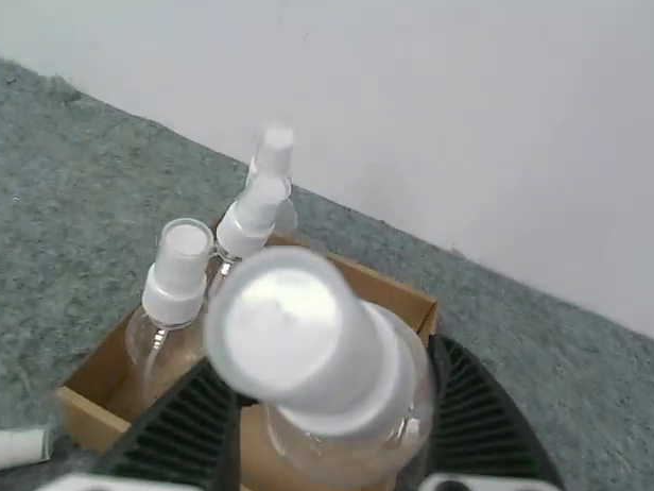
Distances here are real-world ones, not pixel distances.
1. How far are the spot at x=540, y=355 and the spot at x=79, y=216 from each other?
About 0.373 m.
2. Estimate the distance between the camera and the spot at x=79, y=216.
The depth is 0.380 m.
3. is the spot at x=179, y=423 more distant from the lens than the spot at x=492, y=29
(Y/N)
N
4. Find the depth of the spot at x=182, y=326.
0.209 m or so.
5. What's the z-distance of the spot at x=540, y=355 from the camera?
The depth is 0.364 m.
6. Which of the spot at x=118, y=338 or the spot at x=233, y=214 is the shorter distance from the camera?
The spot at x=233, y=214, I think.
